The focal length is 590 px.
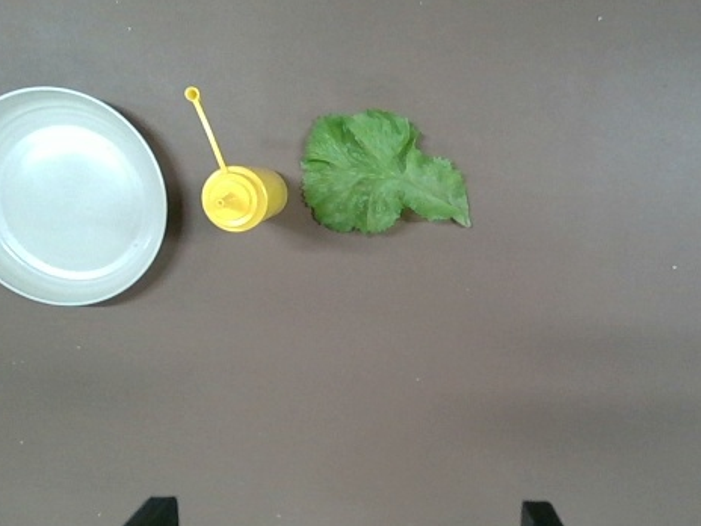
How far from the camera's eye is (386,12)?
54.8cm

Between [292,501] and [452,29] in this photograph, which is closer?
[452,29]

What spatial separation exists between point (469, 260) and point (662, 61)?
0.26 meters

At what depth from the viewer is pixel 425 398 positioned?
0.59 m

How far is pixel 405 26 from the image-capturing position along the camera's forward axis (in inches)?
21.61

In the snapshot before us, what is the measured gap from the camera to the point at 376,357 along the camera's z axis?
0.59m

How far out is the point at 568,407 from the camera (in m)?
0.59

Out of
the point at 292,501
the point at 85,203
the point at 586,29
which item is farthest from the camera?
the point at 292,501

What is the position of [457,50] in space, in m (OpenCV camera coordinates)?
(0.100, -0.197, 0.550)

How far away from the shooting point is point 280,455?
24.02 inches

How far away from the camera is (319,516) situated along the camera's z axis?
24.32 inches

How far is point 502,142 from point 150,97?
333 mm

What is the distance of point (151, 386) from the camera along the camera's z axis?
607 millimetres

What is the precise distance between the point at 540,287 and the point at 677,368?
0.564 feet

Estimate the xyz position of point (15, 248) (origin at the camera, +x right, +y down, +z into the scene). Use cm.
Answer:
(-32.0, -1.3, 58.4)

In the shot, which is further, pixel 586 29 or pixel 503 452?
pixel 503 452

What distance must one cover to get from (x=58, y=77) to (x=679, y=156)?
592mm

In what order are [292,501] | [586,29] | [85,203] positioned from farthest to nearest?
[292,501] > [85,203] > [586,29]

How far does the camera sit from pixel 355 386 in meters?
0.60

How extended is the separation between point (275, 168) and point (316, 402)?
238mm

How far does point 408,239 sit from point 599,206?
0.19 metres

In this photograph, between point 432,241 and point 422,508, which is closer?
point 432,241

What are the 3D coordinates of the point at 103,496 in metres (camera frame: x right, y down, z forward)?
(-0.263, 0.250, 0.626)
